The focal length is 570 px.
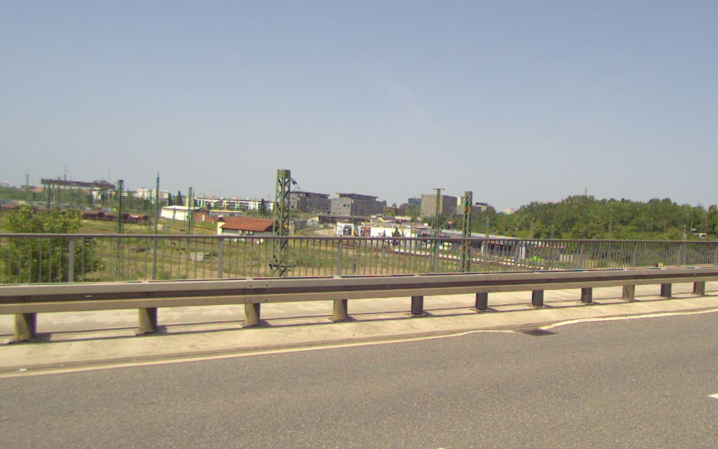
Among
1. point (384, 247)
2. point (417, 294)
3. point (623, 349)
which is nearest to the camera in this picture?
point (623, 349)

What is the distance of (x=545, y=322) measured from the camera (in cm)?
889

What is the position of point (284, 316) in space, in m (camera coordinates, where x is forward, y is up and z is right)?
(8.15, -1.26, -1.06)

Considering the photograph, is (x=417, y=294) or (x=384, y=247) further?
(x=384, y=247)

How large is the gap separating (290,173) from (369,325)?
14653mm

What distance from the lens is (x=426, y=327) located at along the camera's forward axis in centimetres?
826

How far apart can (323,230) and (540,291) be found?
4.48m

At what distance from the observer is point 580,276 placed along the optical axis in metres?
10.4

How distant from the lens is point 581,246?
15.0 m

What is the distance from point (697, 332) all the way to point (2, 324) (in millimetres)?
9333

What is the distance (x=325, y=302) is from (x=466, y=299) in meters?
2.57

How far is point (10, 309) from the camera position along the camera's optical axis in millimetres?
6710

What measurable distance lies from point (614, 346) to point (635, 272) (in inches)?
187

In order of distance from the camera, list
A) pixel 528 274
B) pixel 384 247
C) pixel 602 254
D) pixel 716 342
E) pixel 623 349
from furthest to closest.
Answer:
pixel 602 254 → pixel 384 247 → pixel 528 274 → pixel 716 342 → pixel 623 349

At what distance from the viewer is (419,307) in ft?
30.1

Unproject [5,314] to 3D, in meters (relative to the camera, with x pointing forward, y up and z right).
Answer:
(7.79, -1.15, -4.68)

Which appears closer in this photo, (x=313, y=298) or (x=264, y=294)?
(x=264, y=294)

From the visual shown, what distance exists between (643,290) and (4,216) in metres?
22.2

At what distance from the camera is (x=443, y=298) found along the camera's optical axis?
10043 millimetres

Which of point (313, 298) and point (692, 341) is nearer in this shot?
point (692, 341)

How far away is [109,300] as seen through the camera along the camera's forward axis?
6.86 metres

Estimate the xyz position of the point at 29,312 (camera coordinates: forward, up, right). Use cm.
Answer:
(675, -98, -378)

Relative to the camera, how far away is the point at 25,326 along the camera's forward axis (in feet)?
22.2
